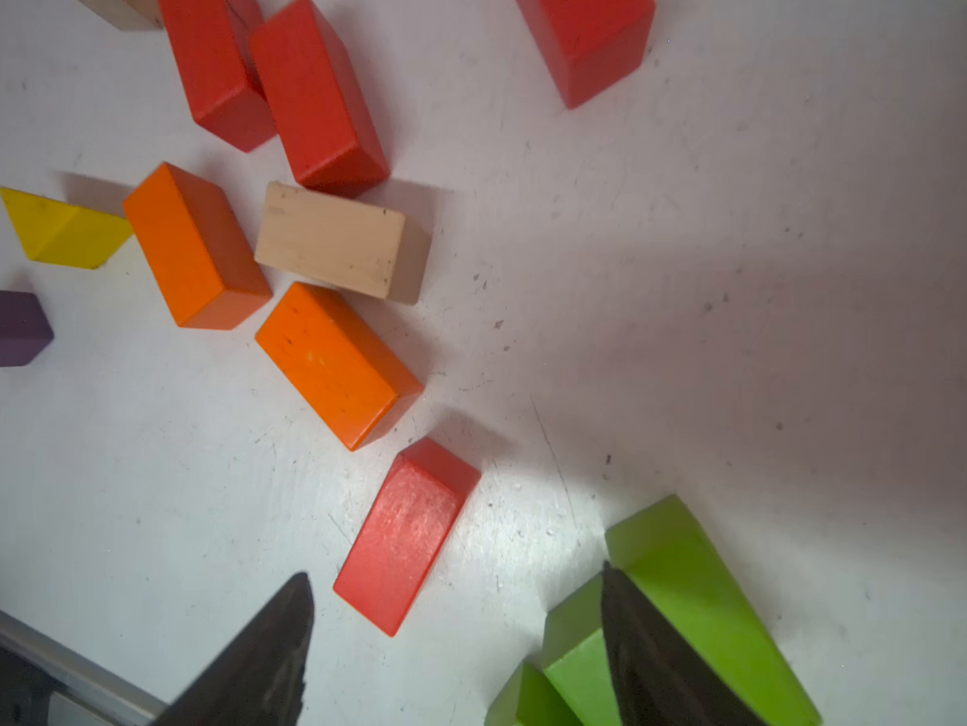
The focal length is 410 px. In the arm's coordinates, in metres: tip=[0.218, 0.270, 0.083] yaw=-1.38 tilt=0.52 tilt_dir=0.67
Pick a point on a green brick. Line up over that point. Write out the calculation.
Green brick: at (526, 704)
Spot straight below the gripper: (511, 494)
Error right in the image ≈ 0.009 m
Error up in the image ≈ -0.066 m
Image right, in the arm's axes = (cos(yaw), sin(yaw)) = (cos(-1.38), sin(-1.38)) = (0.190, -0.982)
Image up, in the arm's axes = (-sin(yaw), cos(yaw)) = (0.982, 0.190)
Move = error right · image right + error up · image up = 0.009 · (0.190, -0.982) + (-0.066) · (0.982, 0.190) = (-0.063, -0.021) m
New position = tip + move = (0.218, 0.270) + (-0.063, -0.021) = (0.155, 0.249) m
Length of the move = √((-0.063)² + (-0.021)²) = 0.066 m
Lined up before moving (within 0.02 m)? 0.066 ≥ 0.02, so no
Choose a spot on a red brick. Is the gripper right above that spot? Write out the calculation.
Red brick: at (430, 482)
Spot straight below the gripper: (511, 494)
Error right in the image ≈ -0.026 m
Error up in the image ≈ 0.010 m
Image right, in the arm's axes = (cos(yaw), sin(yaw)) = (cos(-1.38), sin(-1.38)) = (0.190, -0.982)
Image up, in the arm's axes = (-sin(yaw), cos(yaw)) = (0.982, 0.190)
Move = error right · image right + error up · image up = -0.026 · (0.190, -0.982) + 0.010 · (0.982, 0.190) = (0.005, 0.027) m
New position = tip + move = (0.218, 0.270) + (0.005, 0.027) = (0.223, 0.297) m
Length of the move = √(0.005² + 0.027²) = 0.027 m
Lined up (within 0.02 m)? 0.027 ≥ 0.02, so no
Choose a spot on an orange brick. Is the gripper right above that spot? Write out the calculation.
Orange brick: at (212, 283)
Spot straight below the gripper: (511, 494)
Error right in the image ≈ -0.118 m
Error up in the image ≈ 0.079 m
Image right, in the arm's axes = (cos(yaw), sin(yaw)) = (cos(-1.38), sin(-1.38)) = (0.190, -0.982)
Image up, in the arm's axes = (-sin(yaw), cos(yaw)) = (0.982, 0.190)
Move = error right · image right + error up · image up = -0.118 · (0.190, -0.982) + 0.079 · (0.982, 0.190) = (0.055, 0.131) m
New position = tip + move = (0.218, 0.270) + (0.055, 0.131) = (0.273, 0.401) m
Length of the move = √(0.055² + 0.131²) = 0.142 m
Lined up (within 0.02 m)? 0.142 ≥ 0.02, so no
